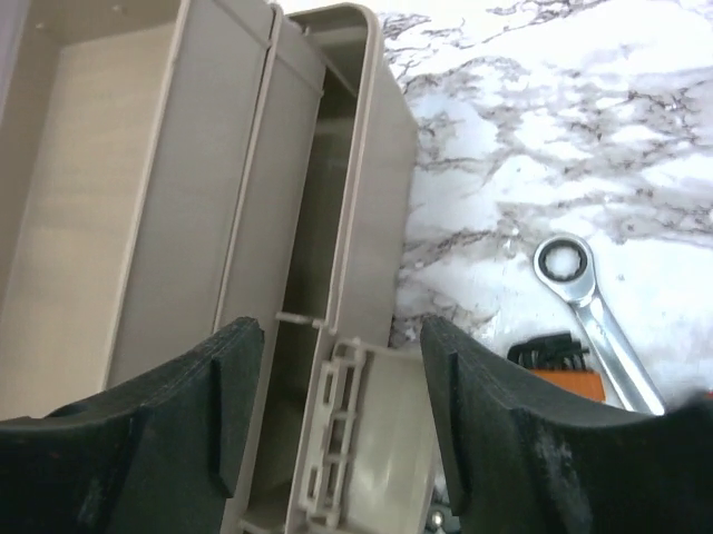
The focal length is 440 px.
Q: Based on this photo, what's the distance between the spot at pixel (x=555, y=230) and the spot at pixel (x=449, y=393) (cm)?
A: approximately 19.5 cm
Q: Roughly how much farther back than the spot at pixel (x=449, y=393) is the spot at pixel (x=29, y=272) (cm)?
A: approximately 14.3 cm
Q: Does the spot at pixel (x=159, y=245) appear closer to the camera than the spot at pixel (x=364, y=223) in this picture?
A: yes
Q: Let me know the depth of the spot at pixel (x=555, y=230). Report lengths in cm.
A: approximately 26.5 cm
Q: Is the spot at pixel (x=627, y=99) or is the spot at pixel (x=304, y=474) the farther one from the camera?
A: the spot at pixel (x=627, y=99)
Q: Distance from the spot at pixel (x=627, y=99) to the spot at pixel (x=304, y=474) (cm)?
A: approximately 27.4 cm
